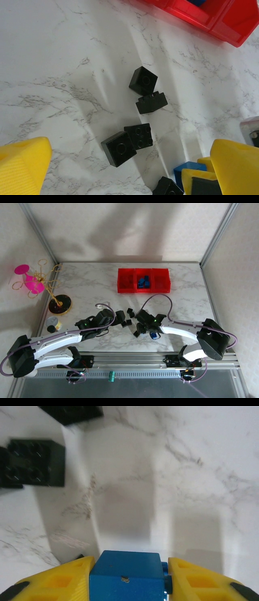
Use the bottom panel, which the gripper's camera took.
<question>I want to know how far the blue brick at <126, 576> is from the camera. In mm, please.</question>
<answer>79mm</answer>
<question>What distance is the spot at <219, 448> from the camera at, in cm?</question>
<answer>10.9cm</answer>
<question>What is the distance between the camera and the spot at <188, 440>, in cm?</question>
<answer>11.1cm</answer>
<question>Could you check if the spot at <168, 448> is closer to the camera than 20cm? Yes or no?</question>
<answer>Yes</answer>
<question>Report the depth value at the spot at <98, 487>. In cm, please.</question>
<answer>12.2cm</answer>
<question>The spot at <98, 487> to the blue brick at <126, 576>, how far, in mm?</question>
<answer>69mm</answer>
